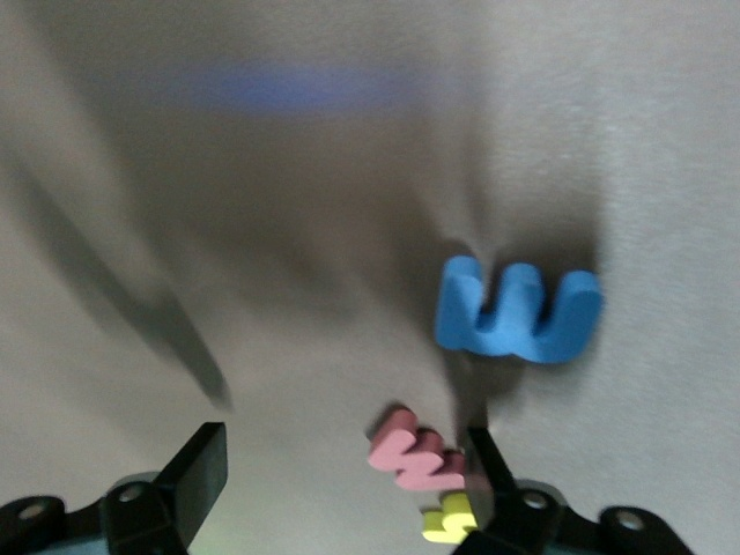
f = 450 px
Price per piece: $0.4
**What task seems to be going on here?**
Picking up foam letters

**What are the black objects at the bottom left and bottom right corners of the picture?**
They are the jaws of a gripper.

**Tell me the distance between the camera and the blue m-shaped letter seen at (517, 310). In cm, please. Round it.**
11

**What's the distance to point (604, 137) from the camera position? In cm, please. Round it.**
9

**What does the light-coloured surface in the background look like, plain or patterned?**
Plain, with shadows

**Not the pixel distance, the real one: how far is the blue m-shaped letter seen at (517, 310) from point (604, 137)? In cm, please. Round it.**
4

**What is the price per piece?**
The price per piece is $0.4.

